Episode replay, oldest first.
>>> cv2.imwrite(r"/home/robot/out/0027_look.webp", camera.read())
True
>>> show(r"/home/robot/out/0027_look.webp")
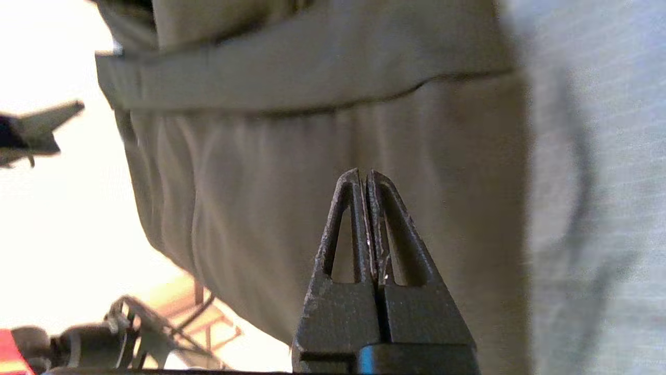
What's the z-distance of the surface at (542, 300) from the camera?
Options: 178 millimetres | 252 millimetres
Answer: 178 millimetres
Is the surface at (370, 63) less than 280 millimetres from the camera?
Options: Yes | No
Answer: Yes
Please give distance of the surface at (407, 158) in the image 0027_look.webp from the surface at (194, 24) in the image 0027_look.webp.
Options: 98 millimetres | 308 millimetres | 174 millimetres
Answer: 174 millimetres
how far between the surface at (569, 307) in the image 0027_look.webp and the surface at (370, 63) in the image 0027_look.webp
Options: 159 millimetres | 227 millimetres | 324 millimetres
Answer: 159 millimetres
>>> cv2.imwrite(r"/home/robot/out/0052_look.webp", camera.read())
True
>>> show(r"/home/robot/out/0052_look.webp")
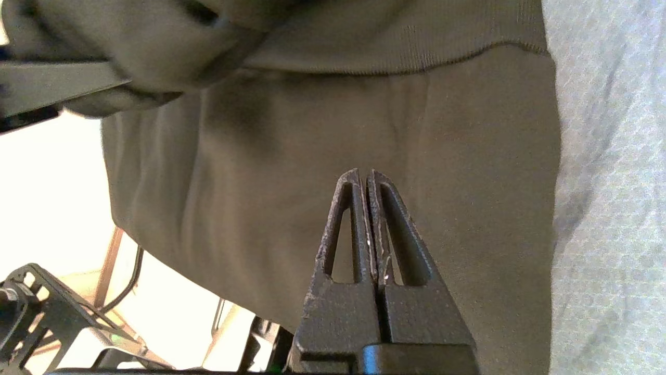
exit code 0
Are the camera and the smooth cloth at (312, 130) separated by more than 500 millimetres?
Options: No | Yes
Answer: No
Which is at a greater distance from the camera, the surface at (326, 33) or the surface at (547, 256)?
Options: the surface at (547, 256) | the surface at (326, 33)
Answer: the surface at (326, 33)
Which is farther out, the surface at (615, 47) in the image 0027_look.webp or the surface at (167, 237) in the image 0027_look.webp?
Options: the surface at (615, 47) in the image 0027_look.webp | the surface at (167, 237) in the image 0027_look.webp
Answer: the surface at (167, 237) in the image 0027_look.webp
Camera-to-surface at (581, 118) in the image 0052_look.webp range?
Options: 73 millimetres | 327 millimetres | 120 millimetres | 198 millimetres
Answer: 198 millimetres
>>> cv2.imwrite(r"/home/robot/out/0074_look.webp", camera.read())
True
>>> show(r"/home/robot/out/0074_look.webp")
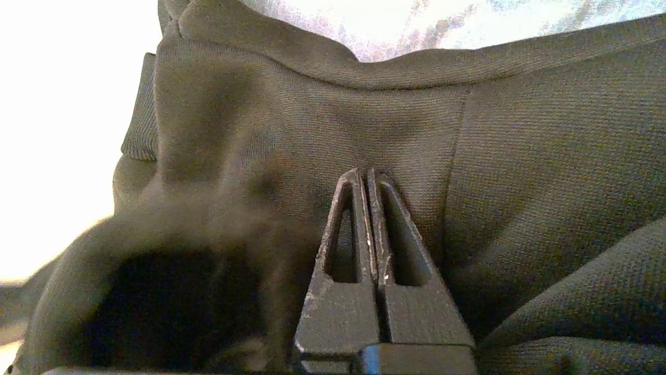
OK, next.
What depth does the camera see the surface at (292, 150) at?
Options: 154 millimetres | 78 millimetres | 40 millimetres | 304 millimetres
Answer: 154 millimetres
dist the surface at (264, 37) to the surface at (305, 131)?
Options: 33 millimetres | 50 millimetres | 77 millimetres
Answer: 50 millimetres
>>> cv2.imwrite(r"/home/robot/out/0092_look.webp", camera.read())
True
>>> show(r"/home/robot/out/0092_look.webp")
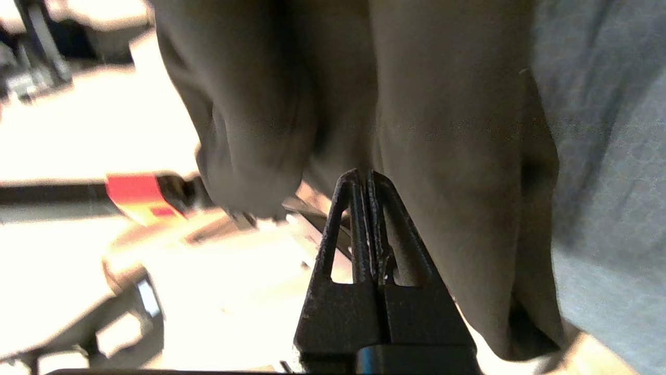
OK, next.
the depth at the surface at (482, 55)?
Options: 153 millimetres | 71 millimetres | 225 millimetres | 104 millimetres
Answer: 104 millimetres
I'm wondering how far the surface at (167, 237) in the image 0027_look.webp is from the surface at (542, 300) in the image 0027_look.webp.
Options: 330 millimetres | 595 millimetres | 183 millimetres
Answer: 330 millimetres
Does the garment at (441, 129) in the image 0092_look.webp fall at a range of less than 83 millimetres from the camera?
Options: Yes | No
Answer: No
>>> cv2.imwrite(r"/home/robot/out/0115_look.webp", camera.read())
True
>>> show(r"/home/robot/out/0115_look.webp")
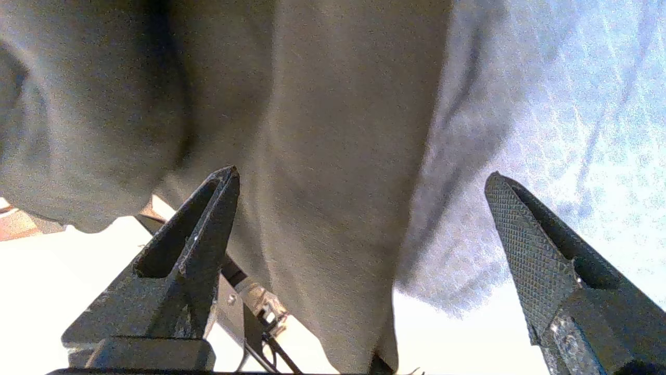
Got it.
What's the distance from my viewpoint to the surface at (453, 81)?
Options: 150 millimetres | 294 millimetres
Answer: 150 millimetres
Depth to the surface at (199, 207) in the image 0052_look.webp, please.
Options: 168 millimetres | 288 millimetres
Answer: 288 millimetres
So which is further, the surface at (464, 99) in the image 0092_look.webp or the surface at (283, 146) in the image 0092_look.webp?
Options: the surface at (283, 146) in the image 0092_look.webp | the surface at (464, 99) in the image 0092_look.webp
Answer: the surface at (283, 146) in the image 0092_look.webp
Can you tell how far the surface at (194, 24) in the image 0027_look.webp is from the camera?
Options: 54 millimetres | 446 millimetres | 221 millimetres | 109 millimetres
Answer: 221 millimetres
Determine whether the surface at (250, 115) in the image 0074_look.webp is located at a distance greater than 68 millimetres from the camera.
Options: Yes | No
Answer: Yes
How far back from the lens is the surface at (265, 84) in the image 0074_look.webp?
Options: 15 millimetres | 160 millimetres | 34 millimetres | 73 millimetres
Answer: 160 millimetres
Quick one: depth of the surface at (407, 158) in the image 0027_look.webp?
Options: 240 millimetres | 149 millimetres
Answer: 149 millimetres
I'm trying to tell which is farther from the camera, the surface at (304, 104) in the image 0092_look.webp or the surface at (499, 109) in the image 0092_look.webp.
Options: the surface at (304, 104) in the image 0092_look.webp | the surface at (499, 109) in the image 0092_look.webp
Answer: the surface at (304, 104) in the image 0092_look.webp
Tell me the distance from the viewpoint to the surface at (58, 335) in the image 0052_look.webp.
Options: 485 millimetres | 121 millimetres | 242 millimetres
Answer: 485 millimetres
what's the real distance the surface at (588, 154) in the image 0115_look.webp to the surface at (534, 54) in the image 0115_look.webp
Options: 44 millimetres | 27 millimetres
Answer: 44 millimetres
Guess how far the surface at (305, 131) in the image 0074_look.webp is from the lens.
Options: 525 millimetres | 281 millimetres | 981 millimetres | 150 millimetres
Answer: 150 millimetres
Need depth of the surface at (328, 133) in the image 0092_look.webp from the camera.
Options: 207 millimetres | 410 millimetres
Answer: 207 millimetres
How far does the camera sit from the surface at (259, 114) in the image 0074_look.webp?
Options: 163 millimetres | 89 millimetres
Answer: 163 millimetres
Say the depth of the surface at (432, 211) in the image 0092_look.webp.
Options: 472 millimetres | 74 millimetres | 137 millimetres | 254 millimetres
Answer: 137 millimetres
